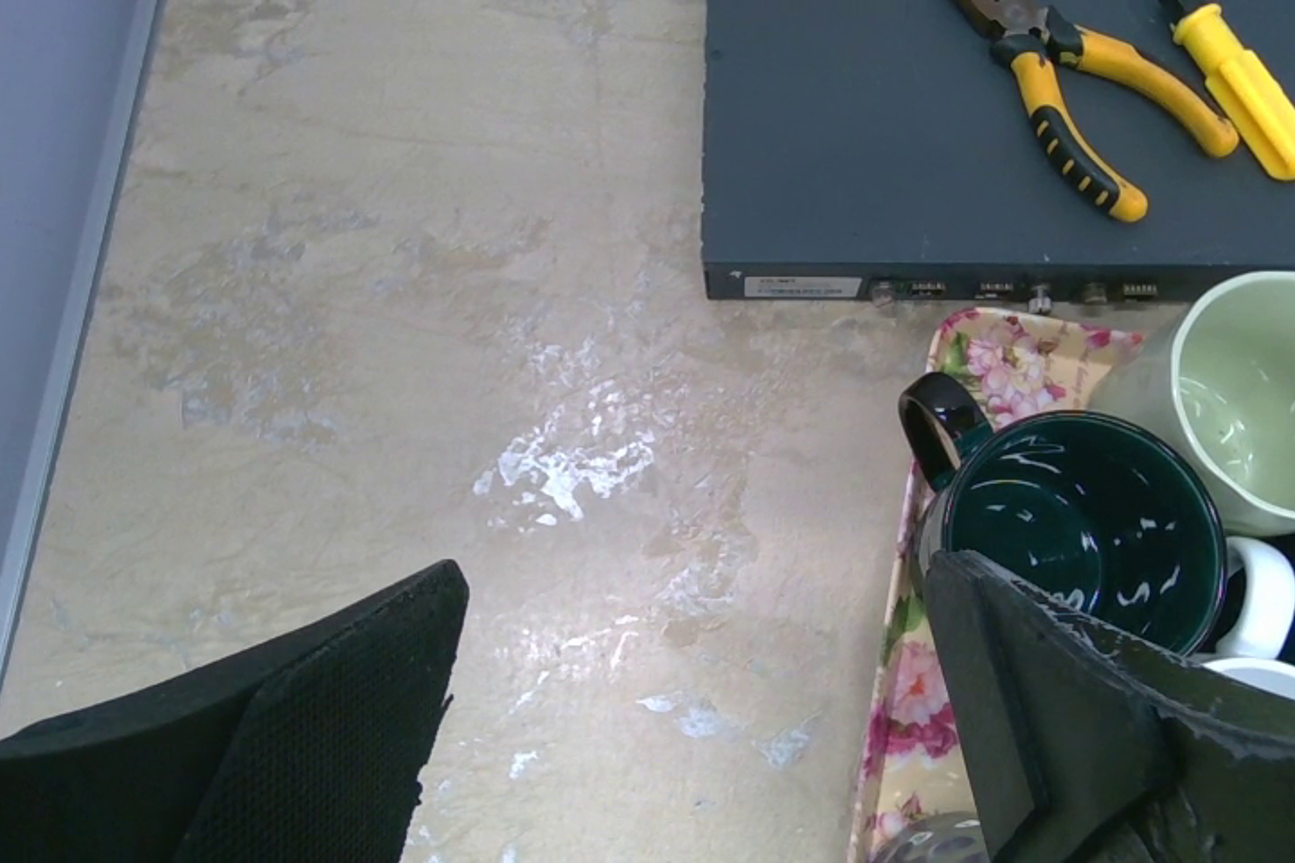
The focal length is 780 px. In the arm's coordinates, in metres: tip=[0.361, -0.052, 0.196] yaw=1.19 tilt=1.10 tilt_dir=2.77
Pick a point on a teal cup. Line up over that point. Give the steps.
Teal cup: pixel (1072, 498)
Where the gripper would land: (728, 616)
Gap right in the picture ≈ 0.135 m
Gap up in the picture ≈ 0.043 m
Picture right, in the arm's axes = (cos(yaw), sin(yaw)) = (cos(1.19), sin(1.19)) = (0.372, 0.928)
Picture up, in the arm's axes = (-sin(yaw), cos(yaw)) = (-0.928, 0.372)
Move = gap right · picture right + gap up · picture up = 0.135 · (0.372, 0.928) + 0.043 · (-0.928, 0.372) = (0.010, 0.141) m
Target = tip + move = (0.361, -0.052) + (0.010, 0.141) = (0.371, 0.089) m
Distance to move = √(0.010² + 0.141²) = 0.141 m
Already lined up (within 0.02 m)? 0.141 ≥ 0.02, so no
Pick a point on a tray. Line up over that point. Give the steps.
Tray: pixel (1031, 360)
Where the gripper would land: (728, 616)
Gap right in the picture ≈ 0.134 m
Gap up in the picture ≈ 0.112 m
Picture right, in the arm's axes = (cos(yaw), sin(yaw)) = (cos(1.19), sin(1.19)) = (0.372, 0.928)
Picture up, in the arm's axes = (-sin(yaw), cos(yaw)) = (-0.928, 0.372)
Move = gap right · picture right + gap up · picture up = 0.134 · (0.372, 0.928) + 0.112 · (-0.928, 0.372) = (-0.054, 0.166) m
Target = tip + move = (0.361, -0.052) + (-0.054, 0.166) = (0.307, 0.114) m
Distance to move = √((-0.054)² + 0.166²) = 0.175 m
Already lined up (within 0.02 m)? 0.175 ≥ 0.02, so no
